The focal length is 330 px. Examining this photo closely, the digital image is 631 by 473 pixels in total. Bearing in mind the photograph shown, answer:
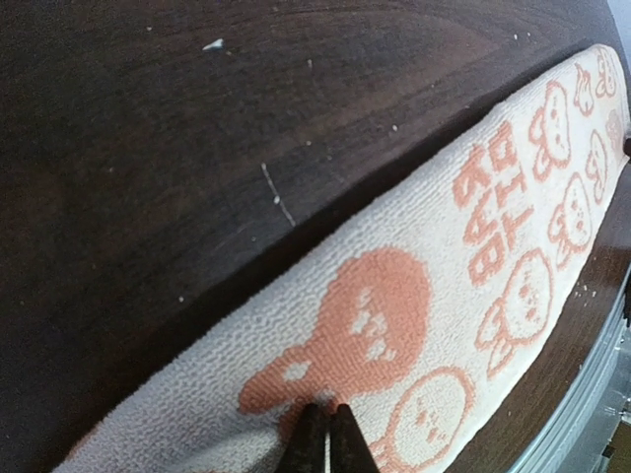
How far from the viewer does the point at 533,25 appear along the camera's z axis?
14.8 cm

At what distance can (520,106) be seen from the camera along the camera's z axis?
130mm

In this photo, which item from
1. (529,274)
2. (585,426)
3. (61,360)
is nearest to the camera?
(61,360)

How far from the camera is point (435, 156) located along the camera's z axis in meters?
0.108

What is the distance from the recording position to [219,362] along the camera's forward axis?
75mm

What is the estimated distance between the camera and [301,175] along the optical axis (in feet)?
0.286

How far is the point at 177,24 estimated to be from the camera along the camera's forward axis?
2.63 inches

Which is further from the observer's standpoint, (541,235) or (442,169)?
(541,235)

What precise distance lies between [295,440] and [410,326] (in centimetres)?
5.3

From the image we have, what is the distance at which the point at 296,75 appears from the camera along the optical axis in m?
0.084

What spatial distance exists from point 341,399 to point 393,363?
0.83 inches

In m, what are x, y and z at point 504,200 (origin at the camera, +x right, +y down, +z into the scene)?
(0.075, -0.019, 0.124)

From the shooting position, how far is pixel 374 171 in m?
0.098

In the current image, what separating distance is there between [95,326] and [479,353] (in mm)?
137

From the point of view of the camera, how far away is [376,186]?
0.099 meters

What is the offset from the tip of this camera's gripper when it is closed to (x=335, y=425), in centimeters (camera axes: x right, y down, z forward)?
(0.2, -0.6, -1.5)

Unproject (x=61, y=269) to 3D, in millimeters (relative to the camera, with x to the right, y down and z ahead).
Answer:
(-61, 5, 61)

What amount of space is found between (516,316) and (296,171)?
123 millimetres

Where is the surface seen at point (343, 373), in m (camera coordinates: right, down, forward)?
(0.006, 0.037, 0.092)

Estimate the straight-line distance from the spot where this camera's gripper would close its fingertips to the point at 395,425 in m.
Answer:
0.030

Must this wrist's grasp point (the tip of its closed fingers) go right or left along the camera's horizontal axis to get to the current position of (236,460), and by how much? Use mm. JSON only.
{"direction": "left", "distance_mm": 26}

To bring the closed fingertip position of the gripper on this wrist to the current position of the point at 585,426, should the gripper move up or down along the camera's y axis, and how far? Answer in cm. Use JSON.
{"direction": "down", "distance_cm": 16.3}

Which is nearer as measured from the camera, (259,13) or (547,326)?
(259,13)

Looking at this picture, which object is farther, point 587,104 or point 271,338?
point 587,104

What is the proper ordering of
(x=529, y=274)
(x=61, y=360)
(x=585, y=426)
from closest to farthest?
1. (x=61, y=360)
2. (x=529, y=274)
3. (x=585, y=426)

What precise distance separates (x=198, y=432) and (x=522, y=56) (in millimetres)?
218

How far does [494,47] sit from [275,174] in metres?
0.130
